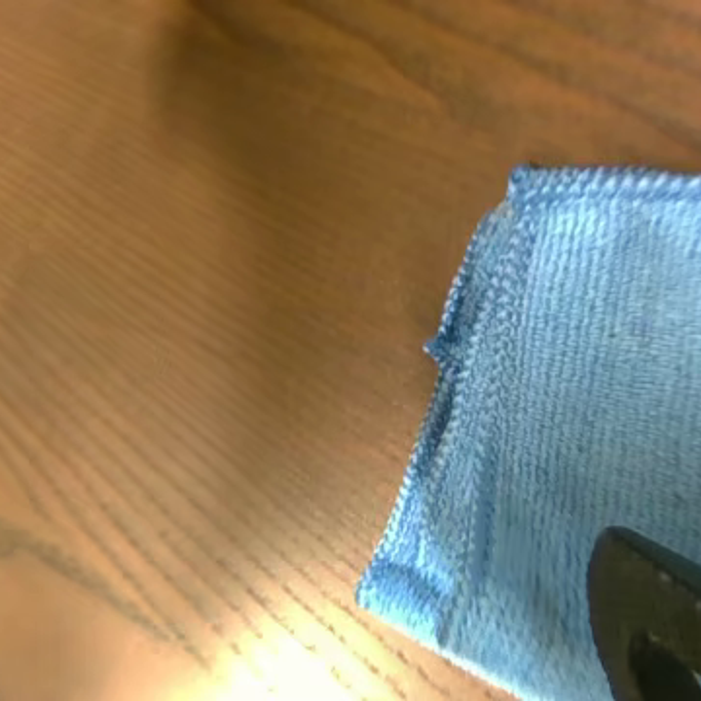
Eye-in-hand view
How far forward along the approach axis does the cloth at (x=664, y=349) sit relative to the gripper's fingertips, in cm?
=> Approx. 6.0 cm.
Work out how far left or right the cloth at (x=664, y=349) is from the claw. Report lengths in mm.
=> Estimate: 90 mm right.
